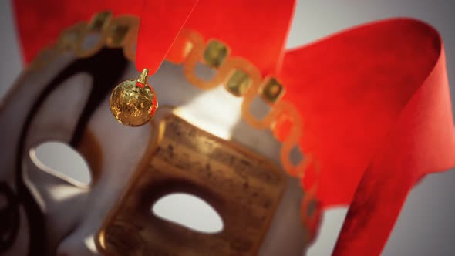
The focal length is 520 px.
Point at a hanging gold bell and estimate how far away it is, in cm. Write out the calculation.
Location: (134, 101)
Edges: (124, 124), (147, 70)
Size in the image = √((147 − 124)² + (124 − 70)²) = 59 px
Actual size ≈ 2.3 cm
Distance from the camera = focal length × actual size ÷ size in the image = 520 × 2.3 ÷ 59 = 20.3 cm
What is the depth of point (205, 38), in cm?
26.1
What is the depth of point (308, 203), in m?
0.28
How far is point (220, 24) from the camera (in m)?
0.26
